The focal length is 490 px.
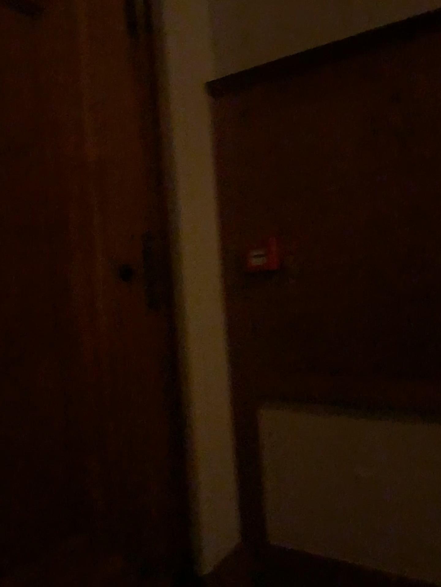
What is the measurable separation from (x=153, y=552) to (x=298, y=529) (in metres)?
0.61

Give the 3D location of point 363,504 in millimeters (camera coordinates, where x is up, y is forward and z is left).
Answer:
(-855, 1918, -563)

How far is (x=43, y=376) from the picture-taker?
4.95ft

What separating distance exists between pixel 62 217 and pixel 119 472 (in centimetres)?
92

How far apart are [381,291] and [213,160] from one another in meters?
0.91

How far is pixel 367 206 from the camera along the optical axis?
182cm

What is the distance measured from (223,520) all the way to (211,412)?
1.61 ft

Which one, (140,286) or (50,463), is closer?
(50,463)

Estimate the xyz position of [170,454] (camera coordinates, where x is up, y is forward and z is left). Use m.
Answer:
(-0.68, 2.00, 0.20)

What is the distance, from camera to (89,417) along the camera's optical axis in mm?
1650

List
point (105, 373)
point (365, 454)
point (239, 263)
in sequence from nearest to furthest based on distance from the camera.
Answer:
point (105, 373), point (365, 454), point (239, 263)

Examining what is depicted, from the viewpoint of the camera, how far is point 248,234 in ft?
6.82

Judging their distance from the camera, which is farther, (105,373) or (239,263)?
(239,263)

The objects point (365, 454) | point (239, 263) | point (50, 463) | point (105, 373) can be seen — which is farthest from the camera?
point (239, 263)

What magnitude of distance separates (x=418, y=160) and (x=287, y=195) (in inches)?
19.8

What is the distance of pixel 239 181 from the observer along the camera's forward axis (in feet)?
6.85

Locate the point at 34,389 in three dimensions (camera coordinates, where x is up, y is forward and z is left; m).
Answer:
(-0.31, 1.48, 0.56)

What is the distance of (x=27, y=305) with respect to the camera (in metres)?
1.47

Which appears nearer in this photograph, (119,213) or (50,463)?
(50,463)

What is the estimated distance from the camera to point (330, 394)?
194cm

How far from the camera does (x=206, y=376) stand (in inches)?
84.5

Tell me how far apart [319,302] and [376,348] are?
0.28 metres

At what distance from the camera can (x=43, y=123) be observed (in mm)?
1540
